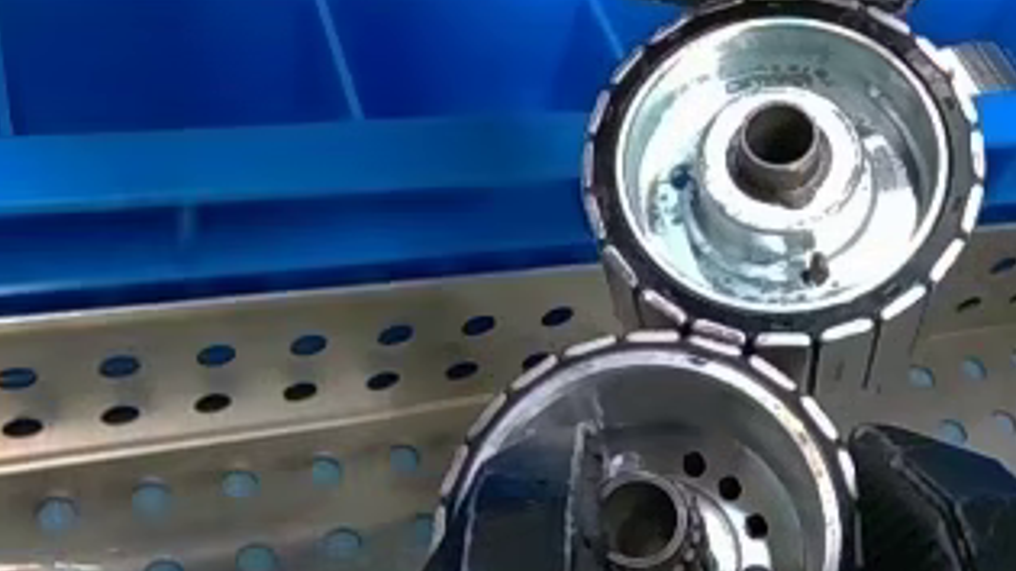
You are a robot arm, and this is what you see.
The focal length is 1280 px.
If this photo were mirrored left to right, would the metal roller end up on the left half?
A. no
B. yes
B
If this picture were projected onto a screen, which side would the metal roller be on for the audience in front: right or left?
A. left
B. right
B
